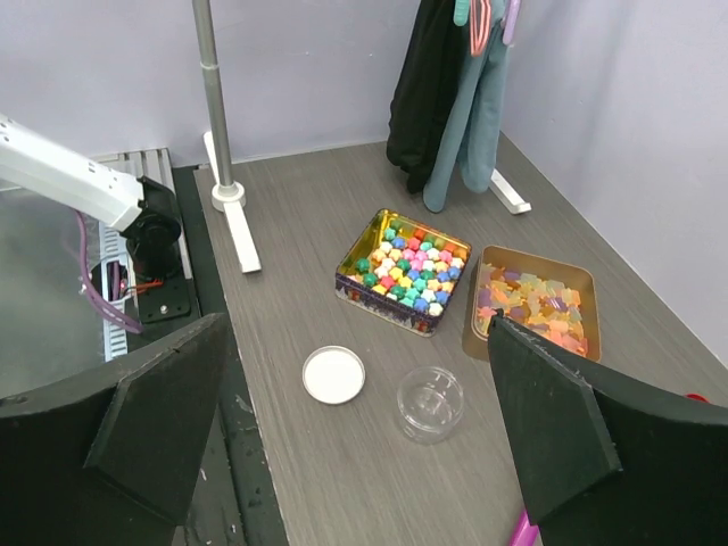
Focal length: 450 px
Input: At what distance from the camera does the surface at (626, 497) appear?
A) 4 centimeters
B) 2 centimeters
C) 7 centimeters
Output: C
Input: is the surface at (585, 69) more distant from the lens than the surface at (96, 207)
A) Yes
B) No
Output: A
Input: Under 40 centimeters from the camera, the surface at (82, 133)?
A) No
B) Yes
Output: A
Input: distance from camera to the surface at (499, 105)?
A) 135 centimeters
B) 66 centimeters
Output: B
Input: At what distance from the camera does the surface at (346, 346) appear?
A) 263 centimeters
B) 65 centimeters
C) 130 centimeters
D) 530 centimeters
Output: B
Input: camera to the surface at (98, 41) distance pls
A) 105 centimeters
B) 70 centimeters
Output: B
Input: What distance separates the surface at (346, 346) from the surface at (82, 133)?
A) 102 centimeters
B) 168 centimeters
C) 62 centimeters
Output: C
